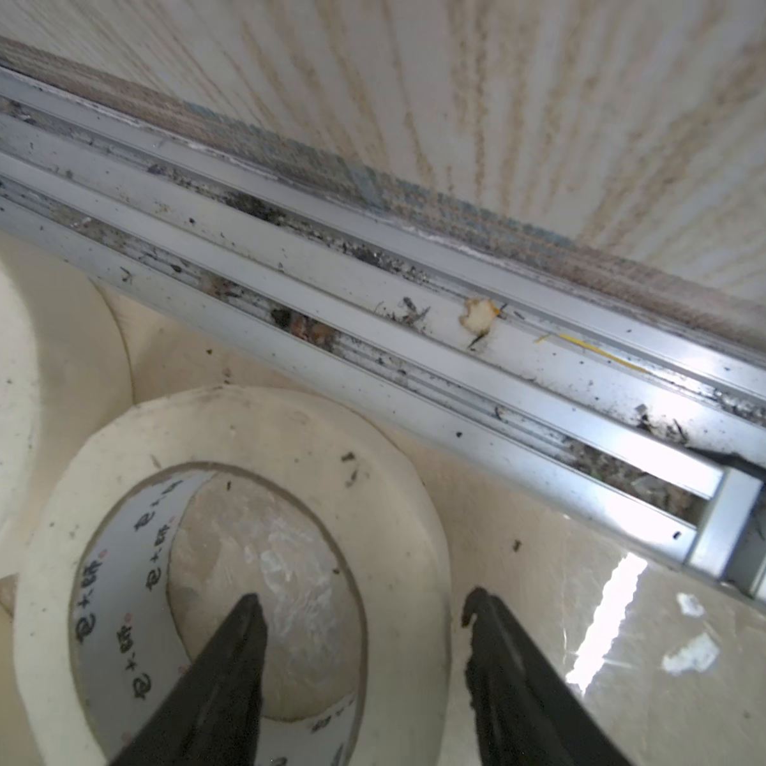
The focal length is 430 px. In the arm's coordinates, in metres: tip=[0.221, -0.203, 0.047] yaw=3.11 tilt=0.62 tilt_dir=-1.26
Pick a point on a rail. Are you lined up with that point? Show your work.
Rail: pixel (360, 371)
Where the gripper would land if lowered vertically: (371, 624)
Gap right in the image: about -0.016 m
Gap up in the image: about 0.060 m
Image right, in the arm's axes = (cos(yaw), sin(yaw)) = (cos(3.11), sin(3.11)) = (-1.000, 0.032)
Image up, in the arm's axes = (-sin(yaw), cos(yaw)) = (-0.032, -1.000)
Move = gap right * image right + gap up * image up = -0.016 * (-1.000, 0.032) + 0.060 * (-0.032, -1.000) = (0.014, -0.061) m
Target = tip + move = (0.221, -0.203) + (0.014, -0.061) = (0.235, -0.264) m
Distance to move = sqrt(0.014^2 + (-0.061)^2) = 0.063 m
Lined up (within 0.02 m)? 0.063 >= 0.02, so no
